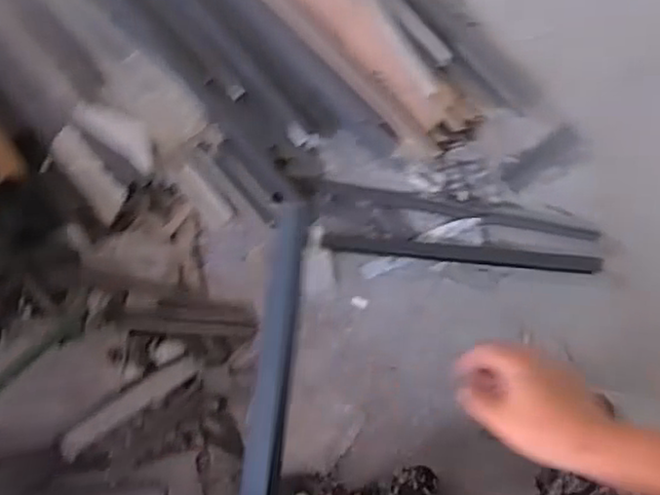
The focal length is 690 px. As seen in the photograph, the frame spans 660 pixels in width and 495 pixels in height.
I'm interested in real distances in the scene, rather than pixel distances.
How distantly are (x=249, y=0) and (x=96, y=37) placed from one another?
377mm

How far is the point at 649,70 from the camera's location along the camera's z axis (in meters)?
1.50

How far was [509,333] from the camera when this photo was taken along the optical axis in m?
1.38

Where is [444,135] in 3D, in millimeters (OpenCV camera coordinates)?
(231, -226, 1385)

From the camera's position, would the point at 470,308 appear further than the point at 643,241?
No

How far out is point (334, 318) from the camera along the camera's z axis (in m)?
1.44

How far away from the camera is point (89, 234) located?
1517 mm

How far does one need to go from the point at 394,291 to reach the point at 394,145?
0.31m

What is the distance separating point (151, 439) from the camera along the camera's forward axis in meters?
1.41

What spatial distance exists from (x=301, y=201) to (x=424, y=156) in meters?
0.28

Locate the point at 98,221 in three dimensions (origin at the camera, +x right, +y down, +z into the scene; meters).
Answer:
(-0.495, -0.055, 1.504)

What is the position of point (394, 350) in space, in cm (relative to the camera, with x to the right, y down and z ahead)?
(13.3, 21.2, 141.6)

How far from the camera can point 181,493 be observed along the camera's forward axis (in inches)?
54.78

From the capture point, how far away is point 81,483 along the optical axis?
137.7cm

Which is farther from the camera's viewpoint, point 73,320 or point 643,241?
point 643,241

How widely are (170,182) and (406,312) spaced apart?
0.58 m

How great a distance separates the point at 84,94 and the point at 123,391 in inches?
25.76

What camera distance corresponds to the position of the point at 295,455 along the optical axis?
139.3 centimetres

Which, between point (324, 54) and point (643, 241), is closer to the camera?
point (324, 54)

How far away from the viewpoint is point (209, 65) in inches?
58.64

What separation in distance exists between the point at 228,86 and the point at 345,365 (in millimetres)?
644
